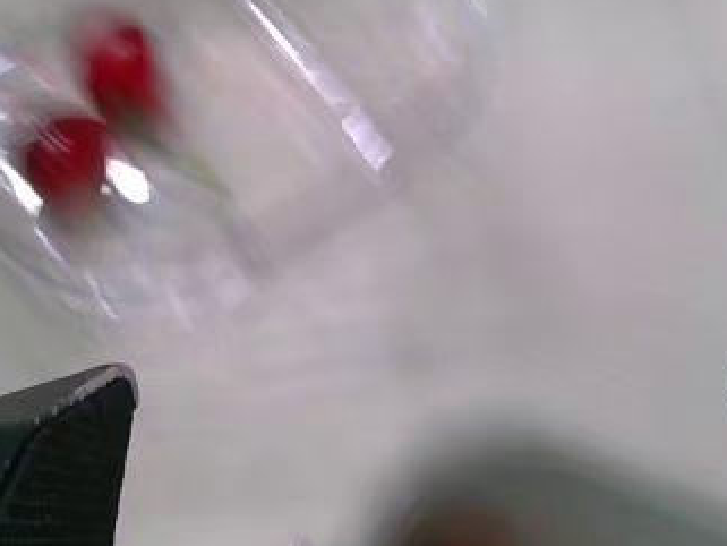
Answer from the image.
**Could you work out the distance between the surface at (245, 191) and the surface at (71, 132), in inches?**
2.3 in

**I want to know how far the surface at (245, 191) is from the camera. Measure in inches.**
11.4 in

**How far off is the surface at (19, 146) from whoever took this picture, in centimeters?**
27.6 cm

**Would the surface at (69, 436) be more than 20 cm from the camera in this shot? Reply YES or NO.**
NO

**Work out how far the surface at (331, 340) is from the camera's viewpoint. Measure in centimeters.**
27.6 cm

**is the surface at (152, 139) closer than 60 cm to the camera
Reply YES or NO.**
YES

